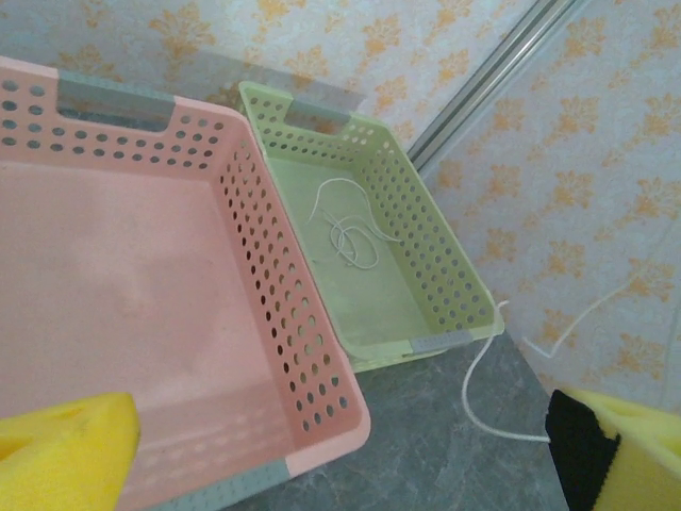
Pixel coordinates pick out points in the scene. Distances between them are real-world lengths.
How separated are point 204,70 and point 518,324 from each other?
52.7 centimetres

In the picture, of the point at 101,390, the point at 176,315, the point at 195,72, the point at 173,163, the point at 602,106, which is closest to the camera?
the point at 101,390

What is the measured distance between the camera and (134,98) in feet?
1.047

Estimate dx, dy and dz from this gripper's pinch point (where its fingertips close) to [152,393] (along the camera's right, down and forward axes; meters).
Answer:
(-0.122, 0.056, 0.182)

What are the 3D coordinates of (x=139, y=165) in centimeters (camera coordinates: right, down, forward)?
(-17.3, -8.0, 36.8)

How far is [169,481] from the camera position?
25.2 cm

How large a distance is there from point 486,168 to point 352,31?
0.974 ft

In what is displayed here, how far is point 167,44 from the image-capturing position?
381 millimetres

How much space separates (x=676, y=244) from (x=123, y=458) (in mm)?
576

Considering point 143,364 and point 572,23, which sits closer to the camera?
point 143,364

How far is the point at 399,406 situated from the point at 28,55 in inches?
17.12

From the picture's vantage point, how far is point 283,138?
0.477 m

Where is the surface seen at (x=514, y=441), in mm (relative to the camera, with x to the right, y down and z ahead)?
(189, 195, 438)

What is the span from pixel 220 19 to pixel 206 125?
0.106 m

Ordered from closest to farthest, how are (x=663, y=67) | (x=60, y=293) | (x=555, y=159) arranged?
(x=60, y=293) → (x=663, y=67) → (x=555, y=159)

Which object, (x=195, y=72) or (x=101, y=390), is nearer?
(x=101, y=390)

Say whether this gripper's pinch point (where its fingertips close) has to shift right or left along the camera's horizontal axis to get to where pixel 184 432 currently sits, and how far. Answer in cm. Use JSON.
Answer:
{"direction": "left", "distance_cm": 10.0}

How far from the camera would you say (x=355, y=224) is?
0.506 m

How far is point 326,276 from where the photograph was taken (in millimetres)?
427

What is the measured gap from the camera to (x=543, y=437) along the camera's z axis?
46.6cm

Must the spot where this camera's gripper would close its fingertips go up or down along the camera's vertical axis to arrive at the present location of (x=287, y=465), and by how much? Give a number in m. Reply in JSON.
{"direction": "down", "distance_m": 0.072}

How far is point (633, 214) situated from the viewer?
0.496 metres

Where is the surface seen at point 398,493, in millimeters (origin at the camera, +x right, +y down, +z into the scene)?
(50, 189, 332)

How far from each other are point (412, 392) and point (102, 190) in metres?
0.330

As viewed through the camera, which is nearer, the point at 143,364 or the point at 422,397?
the point at 143,364

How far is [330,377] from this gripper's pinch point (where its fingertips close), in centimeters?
19.1

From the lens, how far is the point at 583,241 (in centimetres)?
53.9
